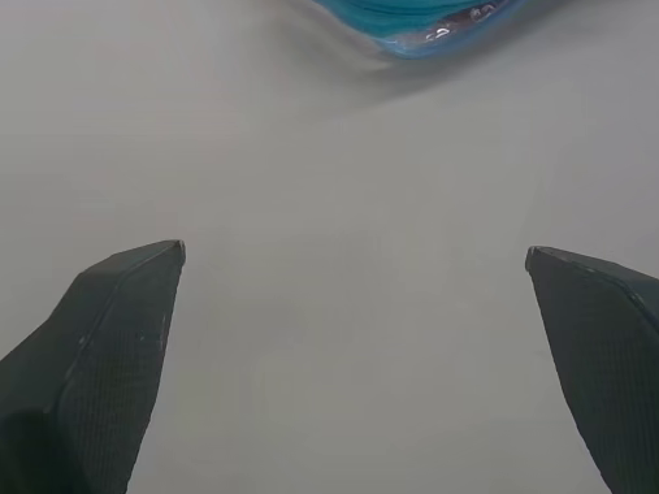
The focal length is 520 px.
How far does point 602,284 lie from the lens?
0.252 ft

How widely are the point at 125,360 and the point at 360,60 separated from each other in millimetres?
159

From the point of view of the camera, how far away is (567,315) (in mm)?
87

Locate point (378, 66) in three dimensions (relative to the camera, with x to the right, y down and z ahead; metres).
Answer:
(0.019, -0.070, 0.195)

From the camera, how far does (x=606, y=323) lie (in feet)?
0.248

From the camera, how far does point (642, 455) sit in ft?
0.222

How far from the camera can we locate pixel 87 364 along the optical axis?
62 millimetres

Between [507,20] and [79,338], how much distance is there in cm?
19.8

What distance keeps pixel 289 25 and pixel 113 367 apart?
17.6 cm

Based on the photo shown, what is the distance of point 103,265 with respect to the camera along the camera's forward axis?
77mm

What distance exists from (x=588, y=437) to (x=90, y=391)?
0.071m

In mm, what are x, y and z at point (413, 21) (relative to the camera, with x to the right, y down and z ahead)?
(31, -84, 186)

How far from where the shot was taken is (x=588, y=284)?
8.1 cm

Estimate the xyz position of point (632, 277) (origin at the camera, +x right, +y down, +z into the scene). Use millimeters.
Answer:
(45, 4, 76)

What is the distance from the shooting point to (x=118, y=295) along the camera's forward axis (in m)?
0.071

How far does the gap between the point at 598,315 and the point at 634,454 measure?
0.76 inches

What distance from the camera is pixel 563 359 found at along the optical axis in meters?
0.088
